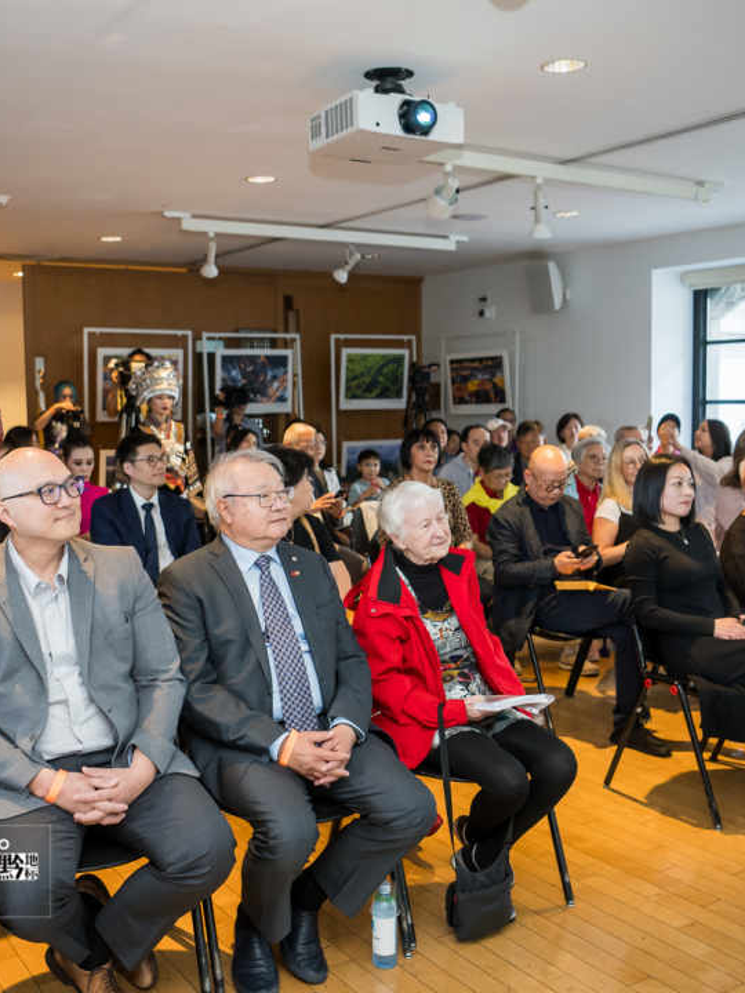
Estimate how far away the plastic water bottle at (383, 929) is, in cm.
267.6
